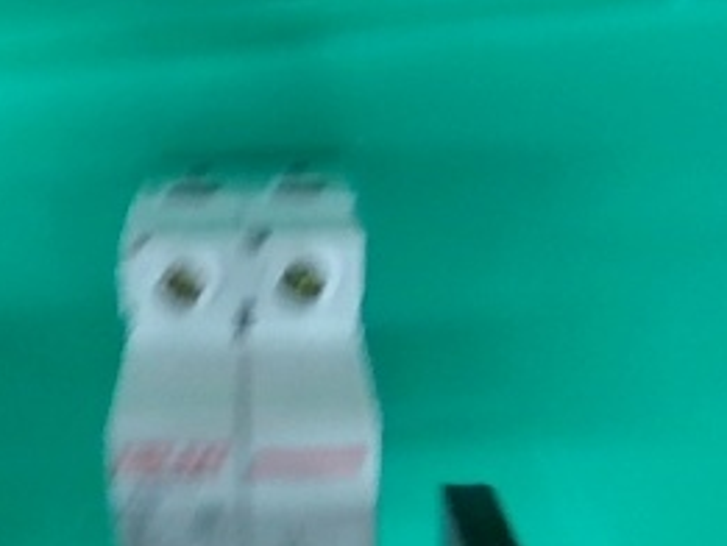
Is the distance from the camera to the spot at pixel x=324, y=402 smaller than the distance from the camera to the spot at pixel x=257, y=87? Write 1 for yes and 0 for no.
=> 1
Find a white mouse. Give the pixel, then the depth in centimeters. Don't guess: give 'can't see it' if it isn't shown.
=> can't see it
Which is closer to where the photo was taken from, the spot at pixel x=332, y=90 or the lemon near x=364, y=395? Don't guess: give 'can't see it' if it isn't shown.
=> can't see it
In this picture, how far from the camera is the spot at pixel x=564, y=410? In centimeters, please.
=> roughly 22.2 centimetres
How far away does the circuit breaker near x=243, y=435 sit from the point where this was shot? In centimeters, please. Don't guess: give 'can't see it' if it isn't shown.
=> roughly 14.6 centimetres
